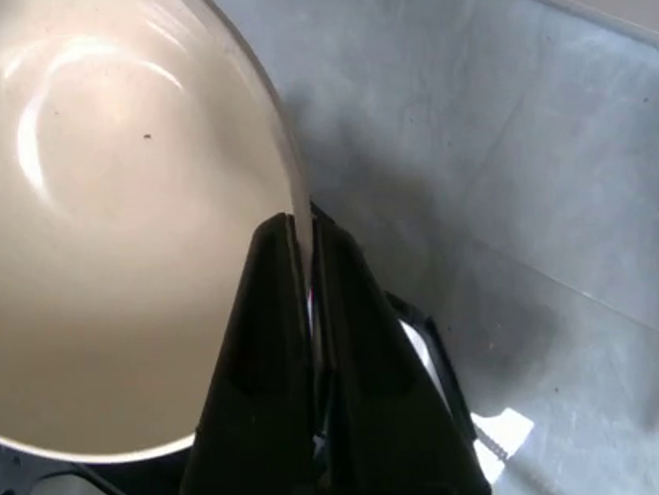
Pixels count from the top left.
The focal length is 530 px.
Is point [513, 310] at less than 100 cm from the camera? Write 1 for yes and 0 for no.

1

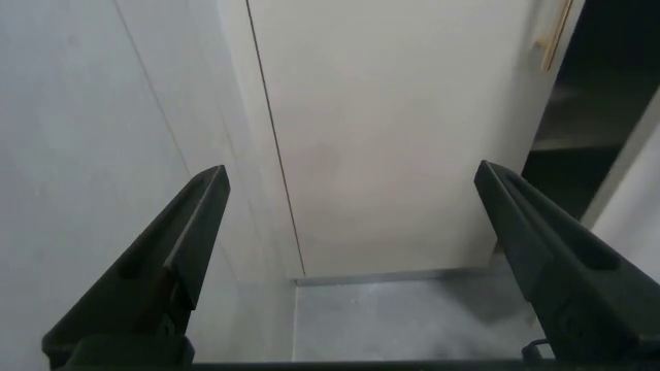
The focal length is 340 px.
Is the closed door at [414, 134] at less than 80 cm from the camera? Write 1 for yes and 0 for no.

1

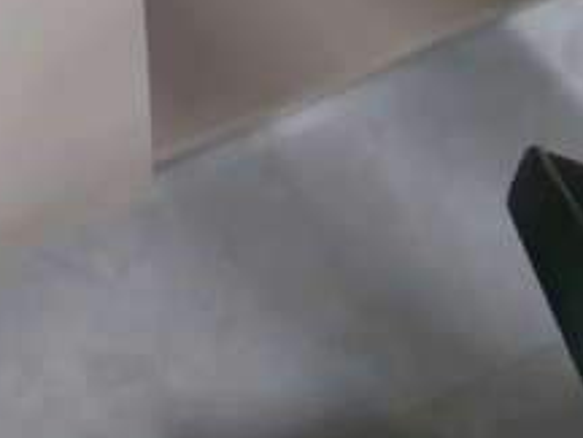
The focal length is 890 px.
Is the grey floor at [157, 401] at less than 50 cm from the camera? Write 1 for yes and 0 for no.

0

